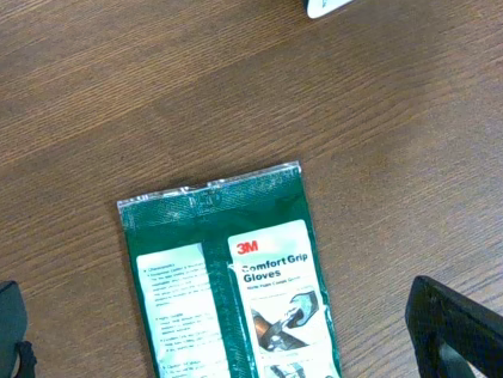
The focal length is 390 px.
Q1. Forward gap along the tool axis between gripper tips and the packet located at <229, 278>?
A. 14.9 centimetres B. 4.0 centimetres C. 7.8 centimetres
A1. A

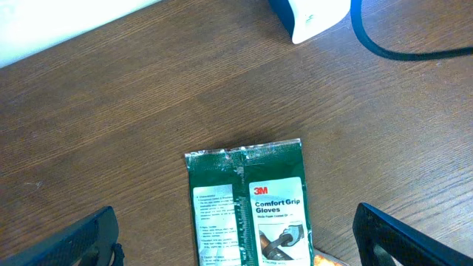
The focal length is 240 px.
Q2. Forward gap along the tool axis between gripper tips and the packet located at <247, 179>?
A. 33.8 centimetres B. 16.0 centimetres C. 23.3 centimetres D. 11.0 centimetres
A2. B

